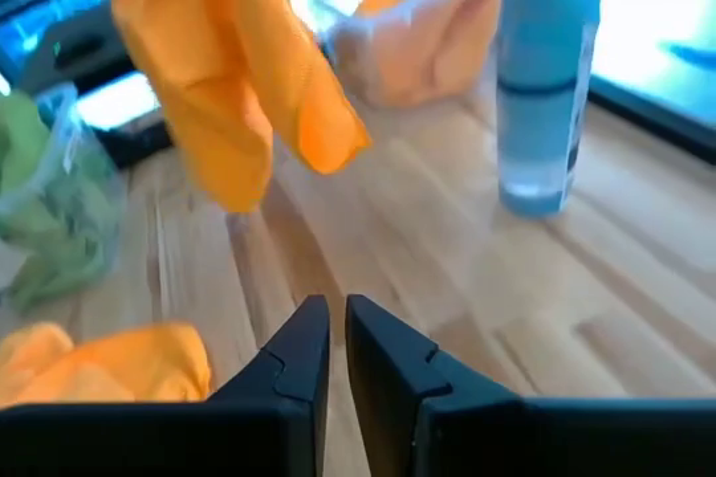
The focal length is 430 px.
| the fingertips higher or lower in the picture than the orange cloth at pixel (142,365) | higher |
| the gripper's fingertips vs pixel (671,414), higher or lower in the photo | higher |
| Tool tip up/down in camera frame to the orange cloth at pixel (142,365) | down |
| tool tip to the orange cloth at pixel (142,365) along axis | 23.5 cm |
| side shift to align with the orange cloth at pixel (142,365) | left: 15.7 cm |
